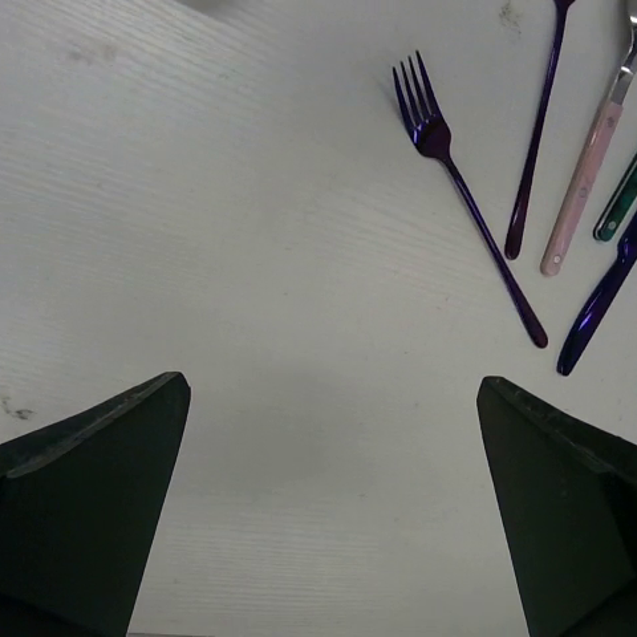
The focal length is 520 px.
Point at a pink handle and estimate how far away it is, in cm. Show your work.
Pixel: (605, 122)
Edge pixels: (546, 275), (613, 102)
Size in the image = sqrt((613 - 546)^2 + (275 - 102)^2) = 186 px
True size: about 11.6 cm
Depth = focal length * true size / size in the image = 520 * 11.6 / 186 = 32.4 cm
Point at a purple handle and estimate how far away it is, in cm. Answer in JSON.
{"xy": [526, 312], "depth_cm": 35.4}
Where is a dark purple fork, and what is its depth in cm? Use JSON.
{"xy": [429, 132], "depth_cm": 30.1}
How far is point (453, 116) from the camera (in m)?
0.31
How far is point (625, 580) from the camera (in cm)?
7.1
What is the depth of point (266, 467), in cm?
32.7
